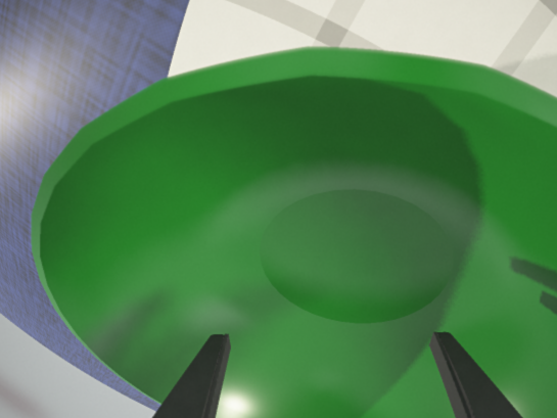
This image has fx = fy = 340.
<question>Which one is less deep in the scene, the surface at <157, 130> or the surface at <102, 290>?</question>
<answer>The surface at <157, 130>.</answer>
<question>Can you estimate how far the surface at <350, 167> is from the bowl seen at <343, 245> in metres?</question>
<answer>About 0.036 metres.</answer>
<question>What's the distance to the surface at <183, 279> from the camera position in metres?</question>
<answer>About 0.139 metres.</answer>
<question>Depth ordering question: the surface at <353, 289> in front of the surface at <350, 167> relative to the camera? True or false?</question>
<answer>False.</answer>
<question>how far away is the bowl seen at <343, 245> from the camera in this shot
Report lengths in metres.</question>
<answer>About 0.126 metres.</answer>
